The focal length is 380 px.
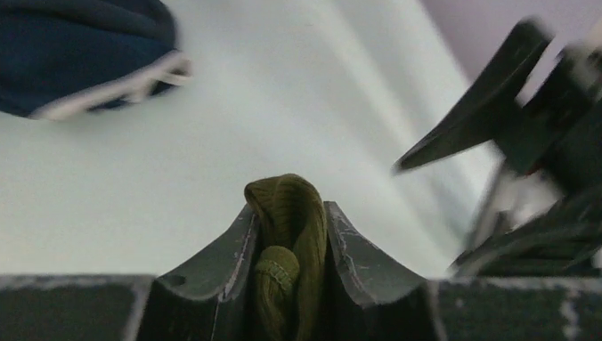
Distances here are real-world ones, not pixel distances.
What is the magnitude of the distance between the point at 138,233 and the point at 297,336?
0.775 feet

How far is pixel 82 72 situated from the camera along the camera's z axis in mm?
265

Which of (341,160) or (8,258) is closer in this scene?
(8,258)

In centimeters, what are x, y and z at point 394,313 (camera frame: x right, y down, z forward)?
(1.1, 1.7, 4.5)

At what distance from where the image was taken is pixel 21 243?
0.254 metres

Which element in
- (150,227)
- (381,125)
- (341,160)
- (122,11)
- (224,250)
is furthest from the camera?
(381,125)

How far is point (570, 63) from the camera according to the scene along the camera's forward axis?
222 millimetres

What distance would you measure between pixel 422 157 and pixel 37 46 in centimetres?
27.0

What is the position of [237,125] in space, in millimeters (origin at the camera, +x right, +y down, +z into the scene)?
(-61, -44, 368)

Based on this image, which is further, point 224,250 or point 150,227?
point 150,227

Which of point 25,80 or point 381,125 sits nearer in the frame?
point 25,80

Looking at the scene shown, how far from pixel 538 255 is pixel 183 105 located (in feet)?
0.954

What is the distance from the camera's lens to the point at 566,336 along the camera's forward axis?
3.1cm

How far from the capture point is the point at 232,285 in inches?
2.91

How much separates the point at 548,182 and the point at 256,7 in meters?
0.320

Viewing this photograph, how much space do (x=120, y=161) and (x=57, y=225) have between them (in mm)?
63

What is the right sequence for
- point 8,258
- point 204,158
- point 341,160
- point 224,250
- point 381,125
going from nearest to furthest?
point 224,250, point 8,258, point 204,158, point 341,160, point 381,125

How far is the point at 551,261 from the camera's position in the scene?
0.758 feet

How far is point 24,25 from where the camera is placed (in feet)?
0.791

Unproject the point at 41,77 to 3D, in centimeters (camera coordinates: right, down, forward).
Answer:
(-17.5, -6.3, 25.4)

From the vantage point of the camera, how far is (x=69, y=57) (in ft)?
0.849

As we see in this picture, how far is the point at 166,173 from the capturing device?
319 millimetres

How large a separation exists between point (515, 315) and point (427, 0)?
682 millimetres
